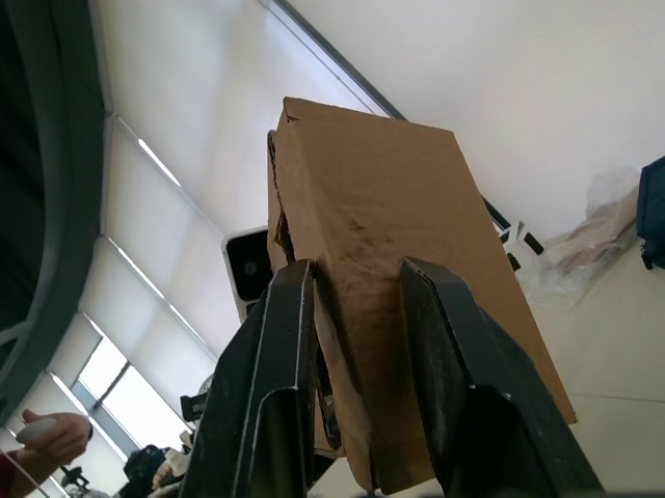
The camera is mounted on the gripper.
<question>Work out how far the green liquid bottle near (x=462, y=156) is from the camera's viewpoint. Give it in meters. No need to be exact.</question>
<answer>Green liquid bottle not visible.</answer>
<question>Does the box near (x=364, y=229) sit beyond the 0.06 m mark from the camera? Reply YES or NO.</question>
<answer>YES.</answer>
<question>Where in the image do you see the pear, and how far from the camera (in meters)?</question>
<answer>Pear not visible.</answer>
